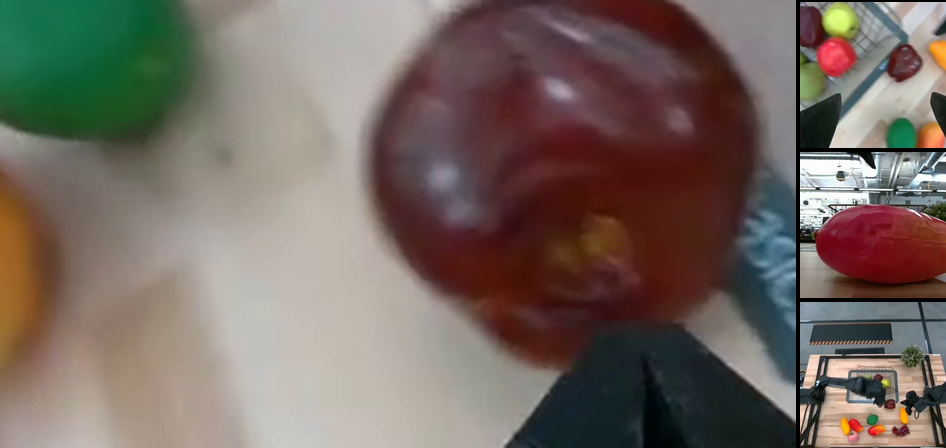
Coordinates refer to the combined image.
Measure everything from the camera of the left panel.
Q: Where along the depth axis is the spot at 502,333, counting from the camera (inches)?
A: ~6.9 in
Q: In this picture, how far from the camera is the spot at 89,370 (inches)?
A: ~10.8 in
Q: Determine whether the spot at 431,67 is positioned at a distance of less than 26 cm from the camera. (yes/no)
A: Yes
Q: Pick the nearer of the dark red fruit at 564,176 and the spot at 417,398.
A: The dark red fruit at 564,176
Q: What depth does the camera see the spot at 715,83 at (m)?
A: ~0.157 m
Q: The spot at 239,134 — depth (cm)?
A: ~28.4 cm
